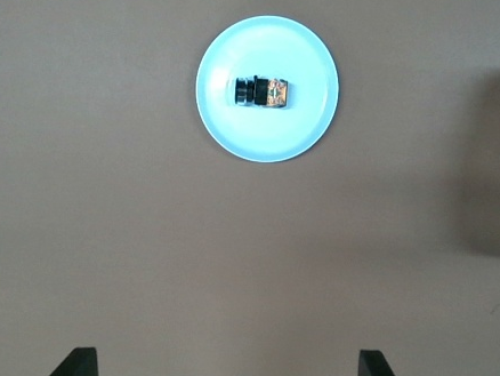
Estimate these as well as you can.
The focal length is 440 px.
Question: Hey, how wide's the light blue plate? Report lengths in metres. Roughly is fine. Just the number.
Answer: 0.18

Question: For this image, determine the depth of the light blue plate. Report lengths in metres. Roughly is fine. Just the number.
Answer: 0.57

